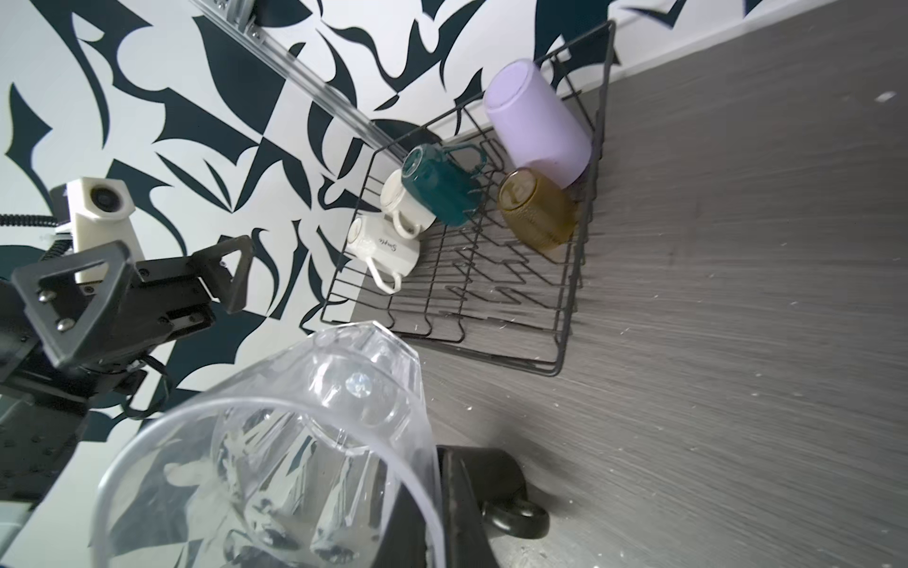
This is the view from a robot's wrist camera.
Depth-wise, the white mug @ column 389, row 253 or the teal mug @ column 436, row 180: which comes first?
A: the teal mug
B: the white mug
A
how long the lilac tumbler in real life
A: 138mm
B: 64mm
A
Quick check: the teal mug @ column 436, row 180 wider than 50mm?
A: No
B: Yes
B
